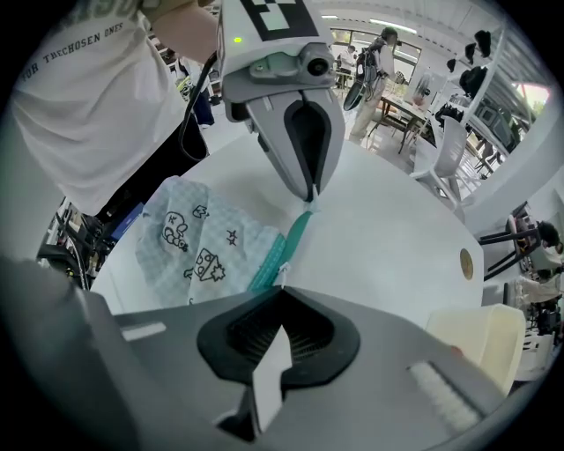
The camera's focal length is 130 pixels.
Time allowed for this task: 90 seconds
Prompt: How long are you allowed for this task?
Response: 90 seconds

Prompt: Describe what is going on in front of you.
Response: A light checked cloth item with cartoon drawings and a teal edge lies on a white table, and a gripper opposite you is at the end of the teal strip. Someone in a white shirt stands beside the table. Behind it is a bright, busy room with other people, a desk, a chair and shelves.

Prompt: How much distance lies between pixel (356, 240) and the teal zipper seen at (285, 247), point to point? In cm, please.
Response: ~8.6 cm

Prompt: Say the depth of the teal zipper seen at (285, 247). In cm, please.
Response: ~11.4 cm

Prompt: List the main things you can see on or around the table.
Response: patterned cloth pouch, grippers, cream bin, chair, people

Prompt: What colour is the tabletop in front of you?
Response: white

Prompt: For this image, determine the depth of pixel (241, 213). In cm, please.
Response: ~13.1 cm

